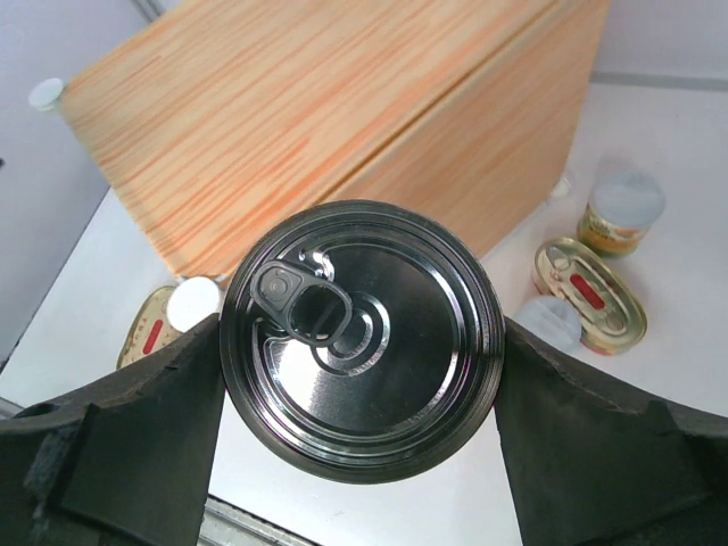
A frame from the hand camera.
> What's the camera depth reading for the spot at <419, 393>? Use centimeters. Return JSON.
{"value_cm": 12.6}
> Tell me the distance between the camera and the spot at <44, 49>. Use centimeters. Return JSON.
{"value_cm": 70.8}
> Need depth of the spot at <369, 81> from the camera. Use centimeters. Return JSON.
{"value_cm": 33.0}
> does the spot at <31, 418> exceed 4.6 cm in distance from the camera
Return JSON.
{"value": true}
